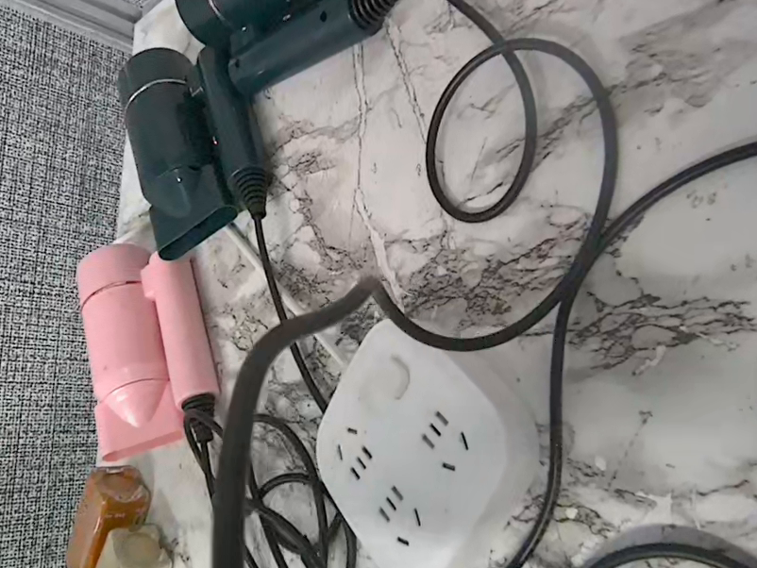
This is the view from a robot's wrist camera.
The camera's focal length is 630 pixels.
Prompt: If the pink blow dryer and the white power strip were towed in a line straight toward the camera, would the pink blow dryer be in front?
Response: no

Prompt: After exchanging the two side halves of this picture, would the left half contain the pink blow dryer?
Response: no

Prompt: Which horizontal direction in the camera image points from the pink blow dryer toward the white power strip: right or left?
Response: right

